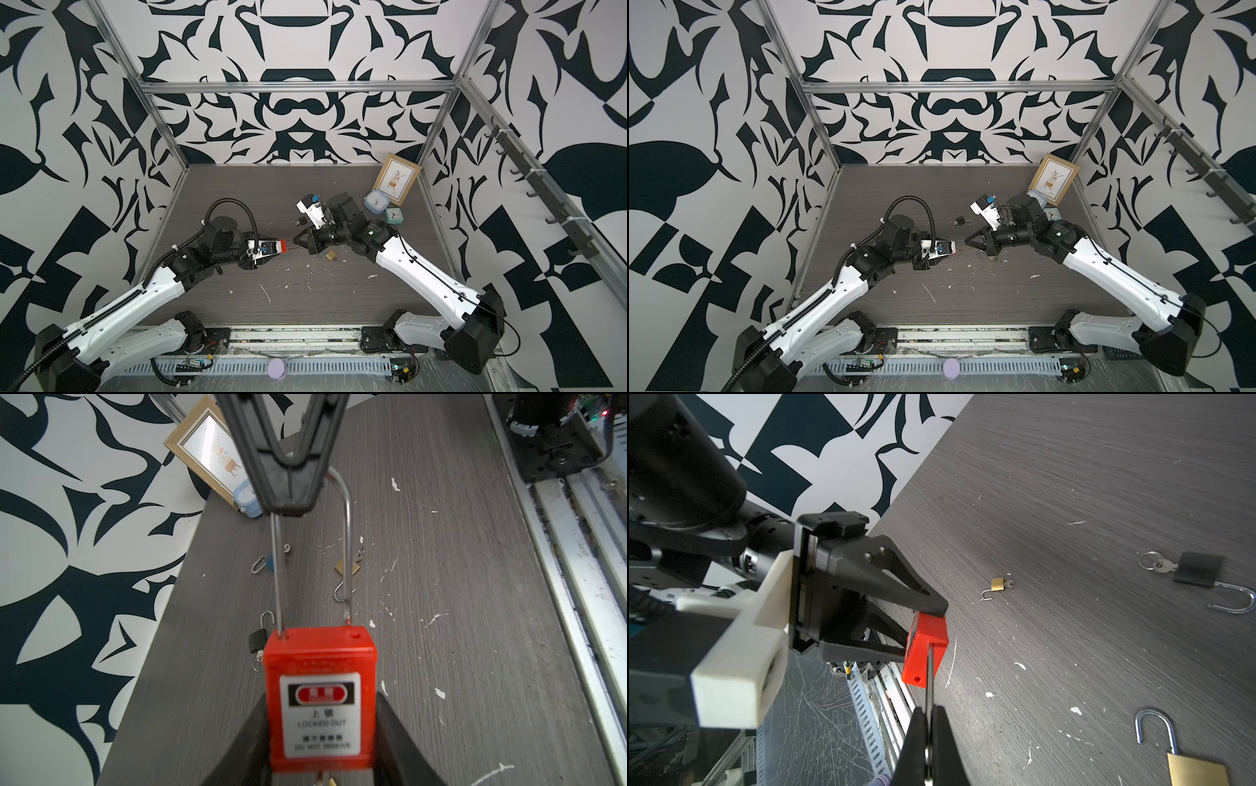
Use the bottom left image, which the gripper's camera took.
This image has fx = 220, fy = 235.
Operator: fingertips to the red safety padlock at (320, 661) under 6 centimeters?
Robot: yes
